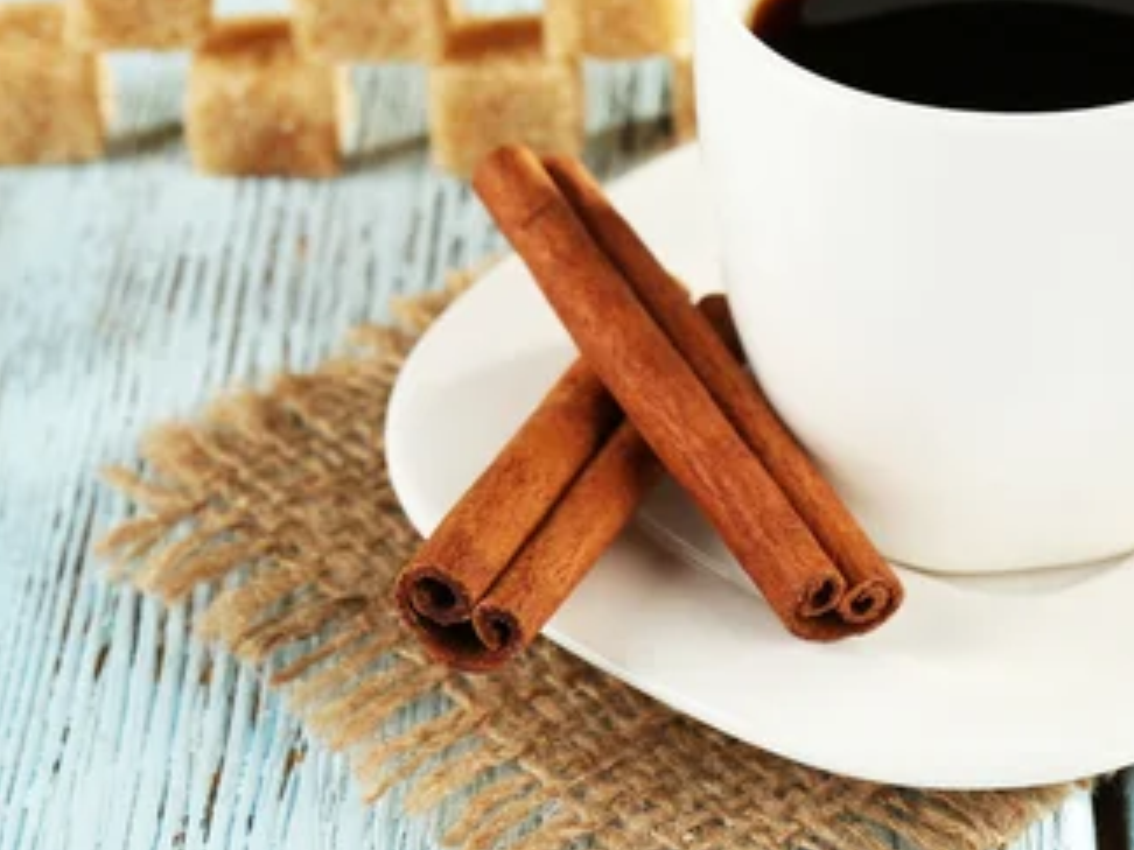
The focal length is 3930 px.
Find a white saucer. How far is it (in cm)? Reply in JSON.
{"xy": [964, 634], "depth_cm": 46.6}
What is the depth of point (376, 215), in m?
0.579
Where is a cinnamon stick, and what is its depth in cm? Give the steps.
Pixel: (663, 397)
Endpoints: (491, 155), (838, 638)
Span in pixels = √((838 - 491)² + (638 - 155)²) = 595 px
Actual span ≈ 7.2 cm
Depth = focal length · actual span / span in pixels = 3930 · 7.2 / 595 = 47.6 cm
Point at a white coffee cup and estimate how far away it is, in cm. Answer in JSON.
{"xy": [1076, 229], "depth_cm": 44.3}
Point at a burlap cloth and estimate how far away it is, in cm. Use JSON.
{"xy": [526, 725], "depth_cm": 47.1}
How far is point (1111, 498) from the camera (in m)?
0.471
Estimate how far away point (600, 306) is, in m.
0.487
